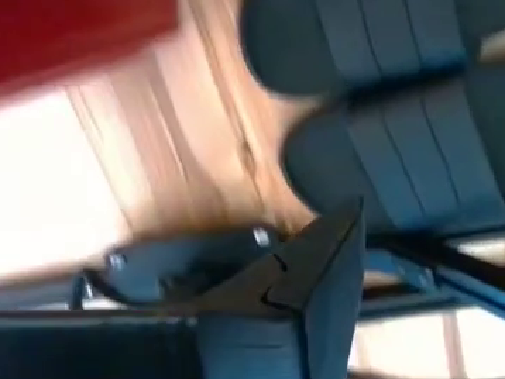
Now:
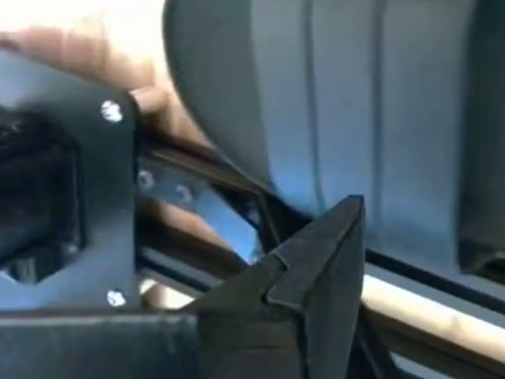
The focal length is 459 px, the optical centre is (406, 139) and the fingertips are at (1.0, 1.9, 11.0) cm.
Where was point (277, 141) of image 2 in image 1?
[392, 203]
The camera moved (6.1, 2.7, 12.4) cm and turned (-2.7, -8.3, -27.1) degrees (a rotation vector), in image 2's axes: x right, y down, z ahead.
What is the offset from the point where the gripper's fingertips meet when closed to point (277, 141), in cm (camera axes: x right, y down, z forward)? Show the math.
In image 1: (392, 203)
Lens distortion: small
Without the rotation = (392, 203) rotated by (2.7, 8.3, 27.1) degrees = (434, 184)
Disparity in x = 434 − 277 = 157 px
Pixels from centre = 434 − 406 = 28 px
Depth = (focal length × move right − pixels from centre × move ahead) / disparity = (459 × 6.1 − 28 × 12.4) / 157 = (2799.9 − 347.2) / 157 = 2452.7 / 157 = 15.6 cm
Right of the camera = (x − centre x) × depth / focal length = (277 − 406) × 15.6 / 459 = -4.4 cm
Down from the camera = (y − centre y) × depth / focal length = (141 − 139) × 15.6 / 459 = 0.1 cm
Offset = (right, down, depth) − fingertips = (-4.4, 0.1, 15.6) − (1.0, 1.9, 11.0) = (-5.4, -1.8, 4.6) cm
Between the fingers? no
